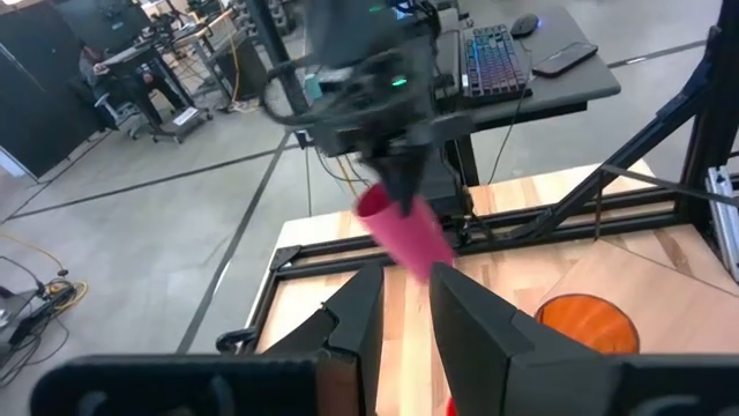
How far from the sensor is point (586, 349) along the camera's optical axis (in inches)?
2.35

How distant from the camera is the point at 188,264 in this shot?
2447 mm

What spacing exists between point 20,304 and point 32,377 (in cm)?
68.7

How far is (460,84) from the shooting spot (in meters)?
0.960

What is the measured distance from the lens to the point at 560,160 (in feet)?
6.781

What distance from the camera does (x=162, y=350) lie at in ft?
6.359

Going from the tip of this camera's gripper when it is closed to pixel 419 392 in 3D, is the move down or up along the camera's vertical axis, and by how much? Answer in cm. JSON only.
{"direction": "down", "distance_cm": 23.7}

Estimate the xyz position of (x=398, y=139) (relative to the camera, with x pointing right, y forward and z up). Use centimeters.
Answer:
(2.4, 34.6, 6.7)

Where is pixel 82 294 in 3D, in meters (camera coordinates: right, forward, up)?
(-2.013, 2.563, -0.569)

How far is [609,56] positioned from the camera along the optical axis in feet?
8.942

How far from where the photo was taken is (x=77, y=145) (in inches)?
183.04

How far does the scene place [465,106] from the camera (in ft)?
3.045

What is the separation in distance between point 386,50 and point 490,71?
762 millimetres

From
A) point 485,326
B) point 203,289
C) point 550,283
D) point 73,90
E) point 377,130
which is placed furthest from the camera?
point 73,90

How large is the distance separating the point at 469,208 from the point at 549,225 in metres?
0.135

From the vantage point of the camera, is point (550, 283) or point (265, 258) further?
point (265, 258)

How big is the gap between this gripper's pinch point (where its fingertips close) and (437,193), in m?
0.494

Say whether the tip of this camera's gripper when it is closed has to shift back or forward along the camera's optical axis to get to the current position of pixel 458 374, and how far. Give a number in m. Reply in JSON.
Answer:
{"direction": "back", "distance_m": 0.031}

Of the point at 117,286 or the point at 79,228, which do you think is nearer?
the point at 117,286

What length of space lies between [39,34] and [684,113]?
19.373ft

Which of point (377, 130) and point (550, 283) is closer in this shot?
point (377, 130)

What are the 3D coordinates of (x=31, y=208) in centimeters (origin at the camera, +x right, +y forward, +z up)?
(-378.4, 410.2, 3.9)

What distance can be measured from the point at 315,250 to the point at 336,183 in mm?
1848

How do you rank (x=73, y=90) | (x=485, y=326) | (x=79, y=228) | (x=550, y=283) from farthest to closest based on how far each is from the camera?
(x=73, y=90)
(x=79, y=228)
(x=550, y=283)
(x=485, y=326)

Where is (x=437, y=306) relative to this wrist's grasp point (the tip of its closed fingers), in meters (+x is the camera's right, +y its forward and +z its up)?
(0.006, -0.016, -0.005)

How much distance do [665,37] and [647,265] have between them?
3.093 metres

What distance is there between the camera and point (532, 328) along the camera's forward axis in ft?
0.218
